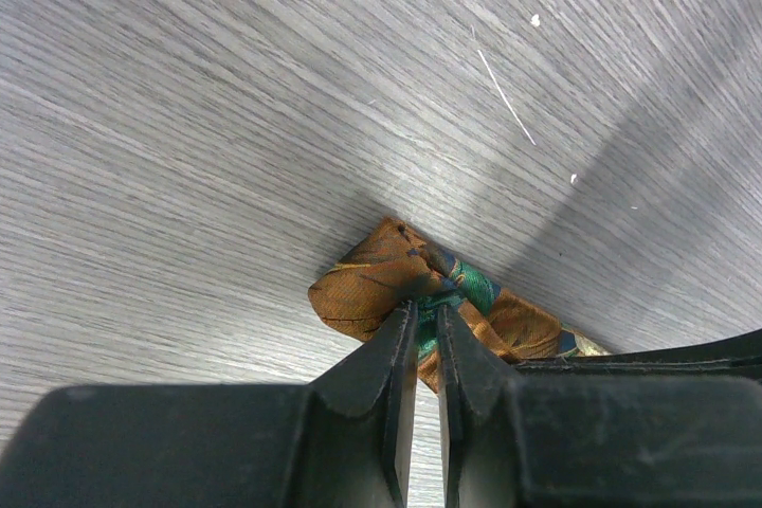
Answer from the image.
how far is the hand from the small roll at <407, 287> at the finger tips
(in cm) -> 1.7
